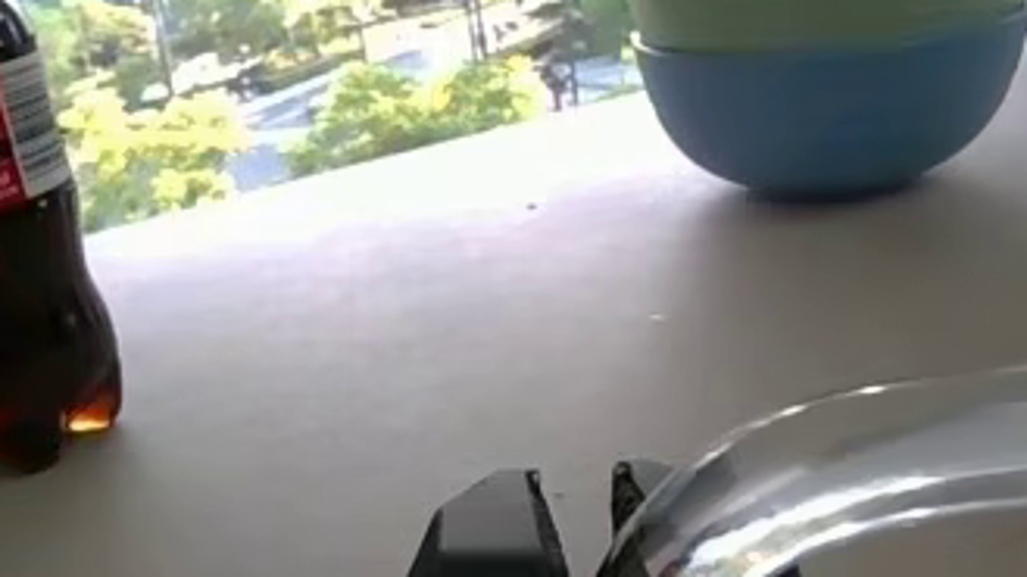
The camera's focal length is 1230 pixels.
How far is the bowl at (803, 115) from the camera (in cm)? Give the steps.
Real size: about 10.7 cm
Edge pixels: (667, 129), (1002, 96)
Apparent size = sqrt((1002 - 667)^2 + (129 - 96)^2) = 337 px
Distance = focal length * real size / apparent size = 1230 * 10.7 / 337 = 39.1 cm
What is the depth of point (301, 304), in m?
0.390
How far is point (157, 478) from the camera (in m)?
0.286
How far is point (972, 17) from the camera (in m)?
0.365
